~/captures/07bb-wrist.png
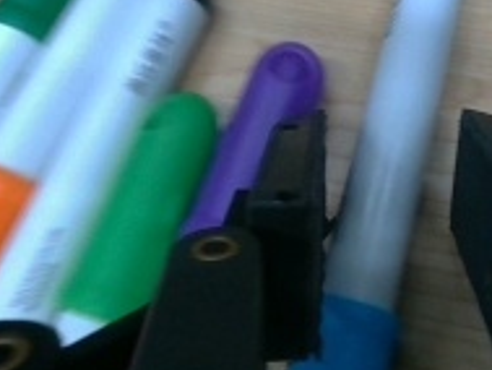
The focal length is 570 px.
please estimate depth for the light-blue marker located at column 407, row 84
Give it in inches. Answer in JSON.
{"estimate_in": 4.5}
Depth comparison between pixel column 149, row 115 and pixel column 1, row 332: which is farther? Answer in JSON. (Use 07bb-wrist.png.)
{"estimate": "pixel column 149, row 115"}
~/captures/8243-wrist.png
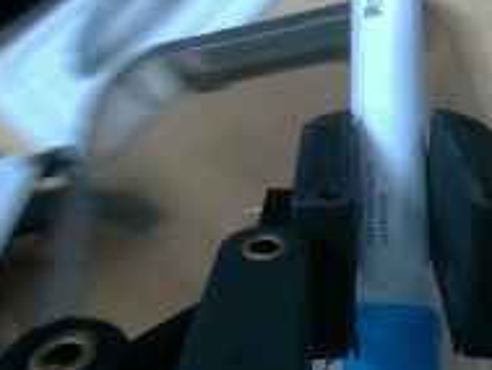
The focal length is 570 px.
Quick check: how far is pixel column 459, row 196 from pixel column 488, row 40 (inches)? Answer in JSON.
{"estimate_in": 12.7}
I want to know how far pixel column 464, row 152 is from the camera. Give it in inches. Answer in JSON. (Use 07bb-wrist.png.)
{"estimate_in": 3.4}
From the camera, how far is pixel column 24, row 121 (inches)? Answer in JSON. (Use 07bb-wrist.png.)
{"estimate_in": 4.9}
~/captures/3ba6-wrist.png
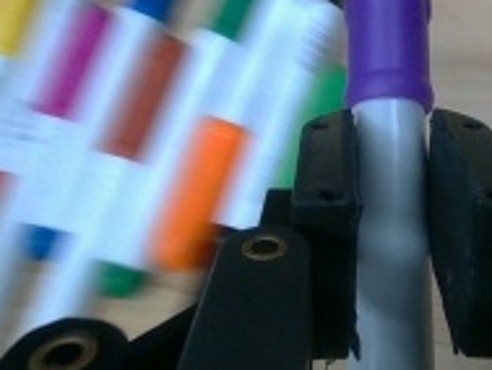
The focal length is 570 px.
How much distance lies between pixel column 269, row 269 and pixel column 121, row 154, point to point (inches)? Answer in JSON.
{"estimate_in": 5.1}
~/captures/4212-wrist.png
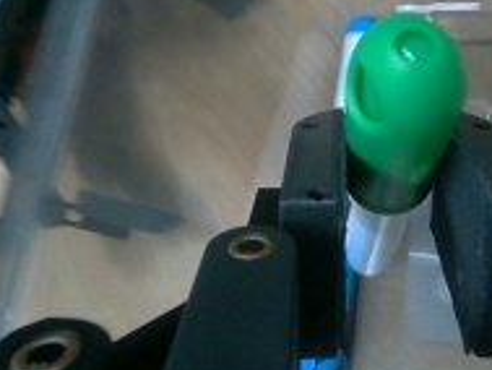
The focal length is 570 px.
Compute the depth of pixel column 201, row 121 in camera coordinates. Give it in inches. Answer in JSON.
{"estimate_in": 9.9}
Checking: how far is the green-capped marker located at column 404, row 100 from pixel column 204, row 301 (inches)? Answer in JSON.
{"estimate_in": 1.6}
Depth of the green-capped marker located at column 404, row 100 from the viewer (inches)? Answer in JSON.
{"estimate_in": 3.3}
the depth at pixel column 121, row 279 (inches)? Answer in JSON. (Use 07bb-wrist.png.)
{"estimate_in": 4.2}
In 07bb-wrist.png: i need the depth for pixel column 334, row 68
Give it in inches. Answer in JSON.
{"estimate_in": 5.1}
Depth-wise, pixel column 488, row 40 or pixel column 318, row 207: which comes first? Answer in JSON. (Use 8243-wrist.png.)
{"estimate": "pixel column 318, row 207"}
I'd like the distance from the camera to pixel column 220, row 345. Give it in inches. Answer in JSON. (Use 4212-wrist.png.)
{"estimate_in": 2.3}
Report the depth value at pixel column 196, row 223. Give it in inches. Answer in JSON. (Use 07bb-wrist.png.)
{"estimate_in": 4.4}
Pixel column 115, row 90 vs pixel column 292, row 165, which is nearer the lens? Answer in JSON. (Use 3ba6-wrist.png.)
{"estimate": "pixel column 292, row 165"}
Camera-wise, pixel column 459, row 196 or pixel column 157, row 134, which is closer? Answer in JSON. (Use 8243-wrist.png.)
{"estimate": "pixel column 459, row 196"}
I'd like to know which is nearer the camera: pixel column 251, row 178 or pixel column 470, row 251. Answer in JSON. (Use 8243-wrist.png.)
{"estimate": "pixel column 470, row 251"}
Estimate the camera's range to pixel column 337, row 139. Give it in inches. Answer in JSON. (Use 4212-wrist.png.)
{"estimate_in": 3.7}
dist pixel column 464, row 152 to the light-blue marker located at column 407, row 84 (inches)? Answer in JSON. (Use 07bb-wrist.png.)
{"estimate_in": 1.3}
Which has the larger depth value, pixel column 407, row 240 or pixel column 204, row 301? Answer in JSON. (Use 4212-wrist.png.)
{"estimate": "pixel column 407, row 240"}
